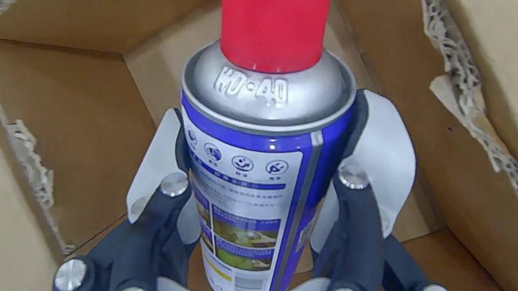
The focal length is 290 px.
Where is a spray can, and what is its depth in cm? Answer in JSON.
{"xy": [268, 100], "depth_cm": 8.6}
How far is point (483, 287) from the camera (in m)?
0.181
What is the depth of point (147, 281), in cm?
6.2
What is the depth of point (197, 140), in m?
0.096
